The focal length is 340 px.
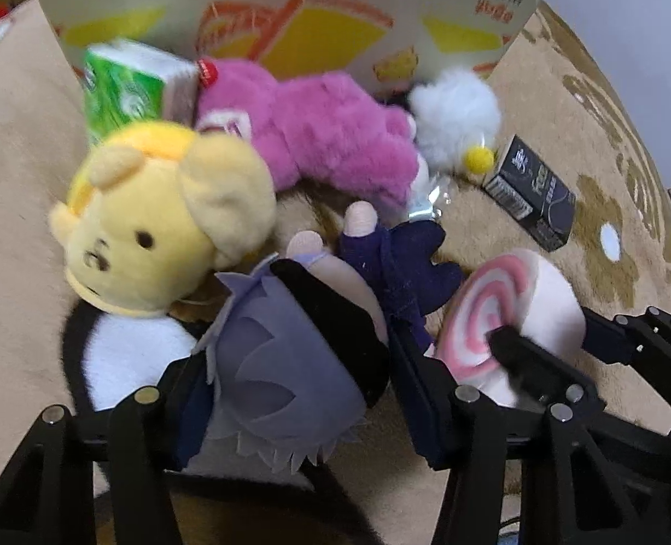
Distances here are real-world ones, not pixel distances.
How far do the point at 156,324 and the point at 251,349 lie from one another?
7.7 centimetres

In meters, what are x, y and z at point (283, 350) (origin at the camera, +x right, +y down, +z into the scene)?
(-0.014, 0.021, 0.089)

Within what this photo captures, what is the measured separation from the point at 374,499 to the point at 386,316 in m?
0.109

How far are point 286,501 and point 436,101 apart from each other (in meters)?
0.209

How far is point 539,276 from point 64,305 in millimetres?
220

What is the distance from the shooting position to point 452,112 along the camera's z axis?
0.477ft

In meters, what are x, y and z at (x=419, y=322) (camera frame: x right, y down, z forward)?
(0.031, 0.019, 0.123)

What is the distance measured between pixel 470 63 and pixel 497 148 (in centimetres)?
6.7

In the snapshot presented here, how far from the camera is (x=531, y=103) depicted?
22.1 cm

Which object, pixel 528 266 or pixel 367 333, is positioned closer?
pixel 367 333

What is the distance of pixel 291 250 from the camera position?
0.361ft

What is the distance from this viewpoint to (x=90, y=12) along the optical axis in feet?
0.267

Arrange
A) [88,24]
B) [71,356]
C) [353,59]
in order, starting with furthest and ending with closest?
[353,59], [71,356], [88,24]

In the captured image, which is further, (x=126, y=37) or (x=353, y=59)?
(x=353, y=59)

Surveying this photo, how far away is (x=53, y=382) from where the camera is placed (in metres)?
0.121

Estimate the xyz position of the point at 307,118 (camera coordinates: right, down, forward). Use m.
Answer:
(-0.010, -0.058, 0.118)

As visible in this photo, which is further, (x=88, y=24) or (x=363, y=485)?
(x=363, y=485)

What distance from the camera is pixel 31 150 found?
13.6 cm

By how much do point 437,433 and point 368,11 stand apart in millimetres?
159

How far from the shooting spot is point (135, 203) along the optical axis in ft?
0.280

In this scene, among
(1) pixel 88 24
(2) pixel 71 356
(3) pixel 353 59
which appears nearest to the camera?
(1) pixel 88 24

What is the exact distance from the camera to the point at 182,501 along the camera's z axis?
0.408 feet

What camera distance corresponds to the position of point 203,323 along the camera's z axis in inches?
5.79
